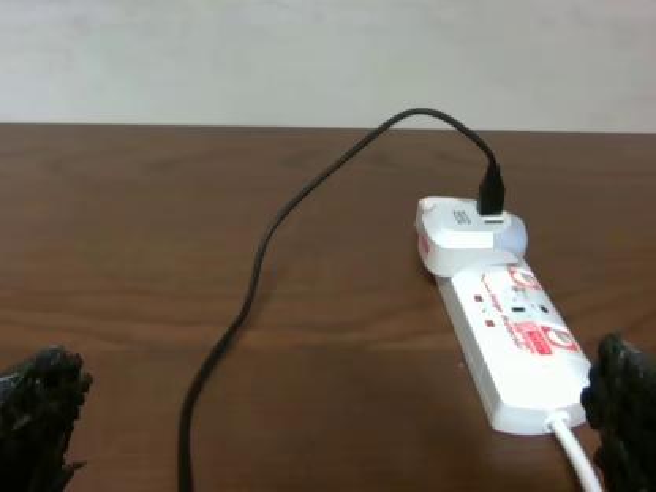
In the real world, how wide is the narrow white power-strip socket? Report lengths in centimetres.

6.4 cm

longest dimension the narrow white power-strip socket
Report lengths in centimetres.

14.8 cm

